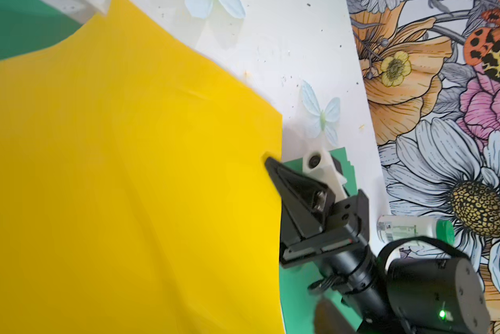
Q1. Would a move to the left bring the gripper in line with the green paper located at (x=297, y=303)?
A1. No

Q2. Looking down the gripper's axis, how far ahead of the tips is the green paper located at (x=297, y=303)?
A2. Approximately 6.7 inches.

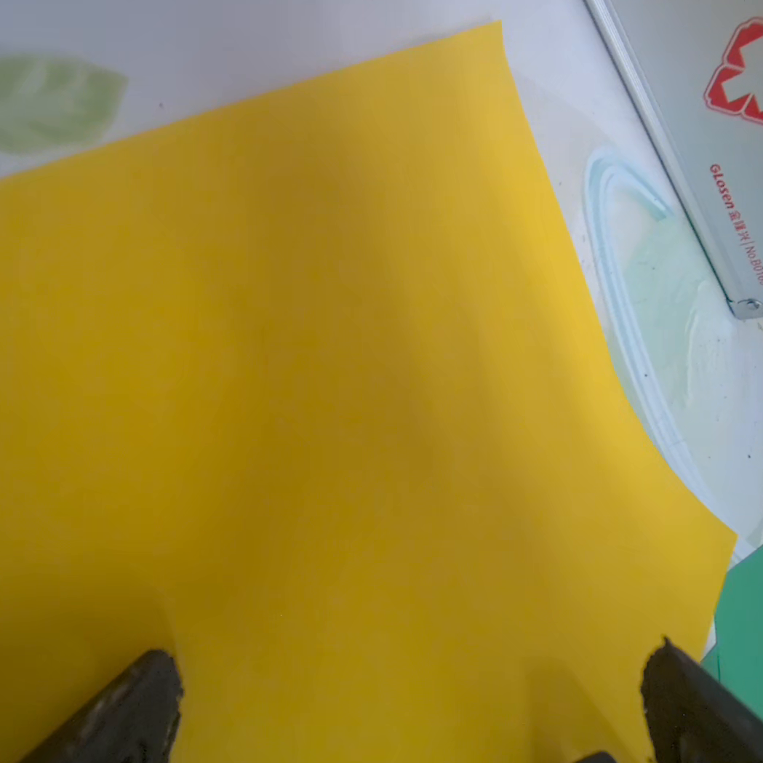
Q3. Would a move to the left bring the gripper in line with the yellow sheet located at (x=201, y=394)?
A3. Yes

Q4. Looking down the gripper's axis, how far ahead of the tips is the yellow sheet located at (x=201, y=394)?
A4. Approximately 1.2 inches.

